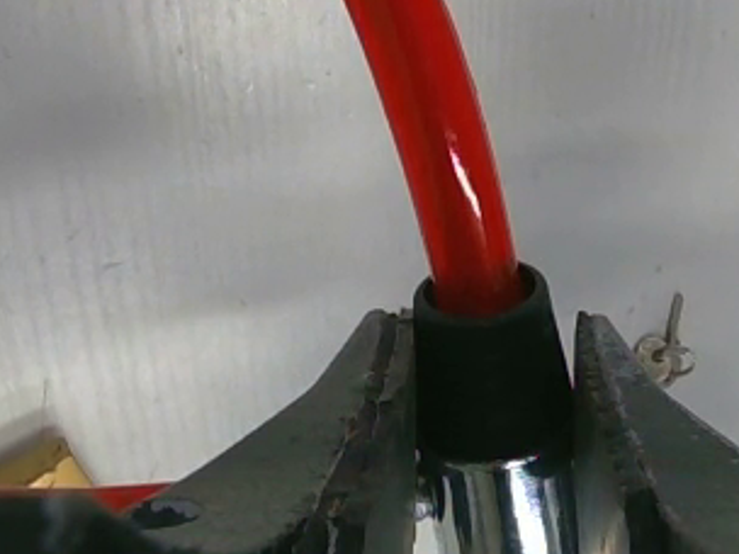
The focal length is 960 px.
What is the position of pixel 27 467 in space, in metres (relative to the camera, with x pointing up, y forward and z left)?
(-0.042, 0.228, 0.076)

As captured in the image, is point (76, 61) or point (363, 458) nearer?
point (363, 458)

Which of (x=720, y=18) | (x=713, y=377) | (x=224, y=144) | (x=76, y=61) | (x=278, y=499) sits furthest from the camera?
(x=713, y=377)

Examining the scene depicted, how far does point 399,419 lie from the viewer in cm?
9.9

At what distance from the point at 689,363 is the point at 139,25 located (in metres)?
0.221

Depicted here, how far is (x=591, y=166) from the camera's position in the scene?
283mm

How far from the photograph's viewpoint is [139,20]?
0.693 feet

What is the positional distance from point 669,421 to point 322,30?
0.160 meters

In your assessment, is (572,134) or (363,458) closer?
(363,458)

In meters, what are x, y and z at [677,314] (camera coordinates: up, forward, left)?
(-0.013, 0.323, -0.107)

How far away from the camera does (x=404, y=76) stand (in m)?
0.120

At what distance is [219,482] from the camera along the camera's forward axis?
0.084 m

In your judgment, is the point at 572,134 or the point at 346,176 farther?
the point at 572,134

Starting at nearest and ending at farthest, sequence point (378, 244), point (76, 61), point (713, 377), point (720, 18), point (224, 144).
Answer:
1. point (76, 61)
2. point (224, 144)
3. point (378, 244)
4. point (720, 18)
5. point (713, 377)

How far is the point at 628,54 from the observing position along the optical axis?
274mm

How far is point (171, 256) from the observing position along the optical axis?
9.21 inches

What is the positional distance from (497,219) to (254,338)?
0.131m

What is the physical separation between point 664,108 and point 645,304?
0.068 meters

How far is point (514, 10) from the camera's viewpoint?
25.2 cm

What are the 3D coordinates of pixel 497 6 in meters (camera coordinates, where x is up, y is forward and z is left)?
(0.072, 0.249, -0.034)

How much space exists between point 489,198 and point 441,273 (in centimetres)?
1.3

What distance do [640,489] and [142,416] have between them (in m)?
0.185

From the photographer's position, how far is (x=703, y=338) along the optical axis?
1.096ft
